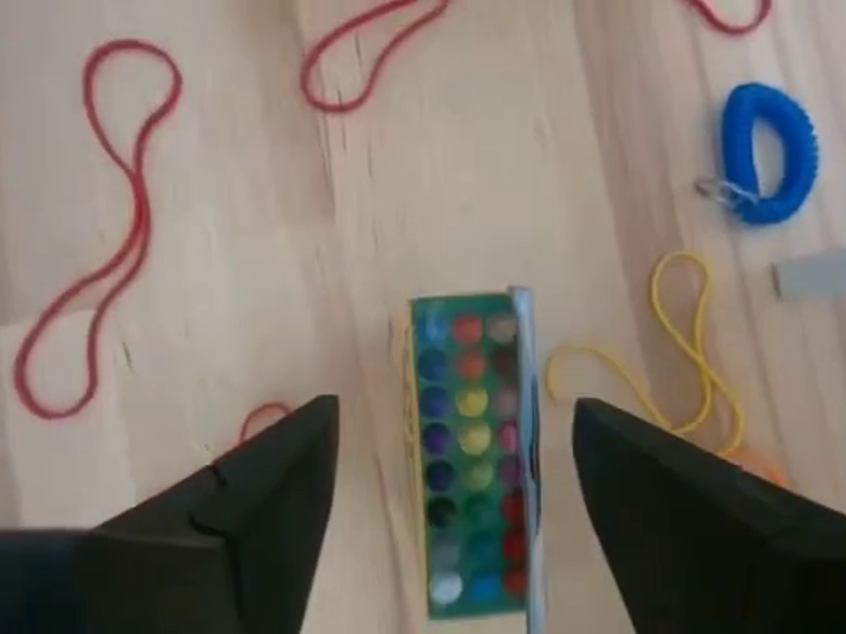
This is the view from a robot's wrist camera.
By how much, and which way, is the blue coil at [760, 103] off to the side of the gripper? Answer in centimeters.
13.1 to the right
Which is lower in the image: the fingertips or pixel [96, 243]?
the fingertips
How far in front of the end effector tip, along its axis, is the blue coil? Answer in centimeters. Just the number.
15.3
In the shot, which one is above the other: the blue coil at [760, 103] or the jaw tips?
the blue coil at [760, 103]
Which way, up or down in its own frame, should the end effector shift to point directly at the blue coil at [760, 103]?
up
